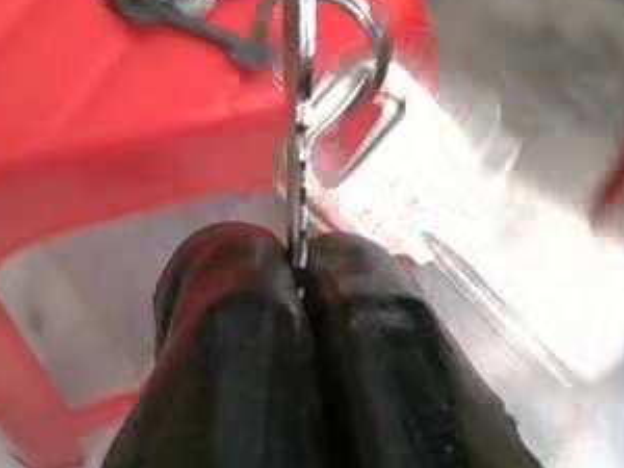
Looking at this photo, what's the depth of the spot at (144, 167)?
Somewhere near 12.0 inches.
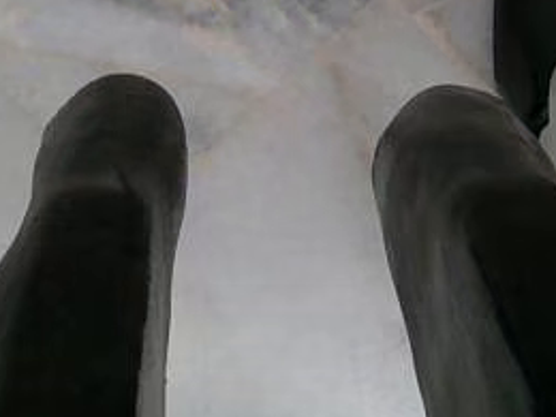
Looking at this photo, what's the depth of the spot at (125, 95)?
Somewhere near 3.6 inches.
